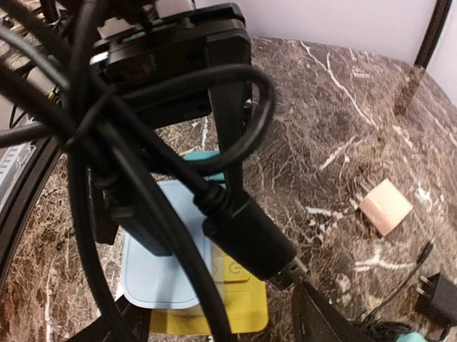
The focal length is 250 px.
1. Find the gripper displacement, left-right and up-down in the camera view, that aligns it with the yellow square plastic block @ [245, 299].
1.0 cm to the right; 0.4 cm down
